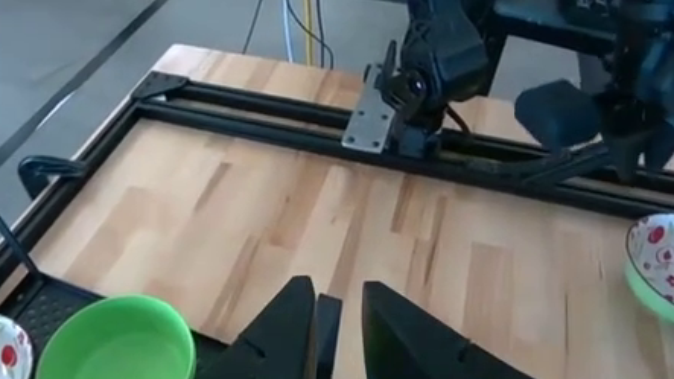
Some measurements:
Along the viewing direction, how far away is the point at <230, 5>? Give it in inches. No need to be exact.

Around 106 in.

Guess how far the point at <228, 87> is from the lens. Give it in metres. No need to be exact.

I'd estimate 0.71 m.

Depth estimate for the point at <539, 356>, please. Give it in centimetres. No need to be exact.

That's 45 cm.

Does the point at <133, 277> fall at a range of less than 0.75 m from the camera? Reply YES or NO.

YES

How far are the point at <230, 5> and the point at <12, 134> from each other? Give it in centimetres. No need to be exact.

Roughly 132 cm.

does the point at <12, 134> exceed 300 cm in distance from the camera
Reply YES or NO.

NO

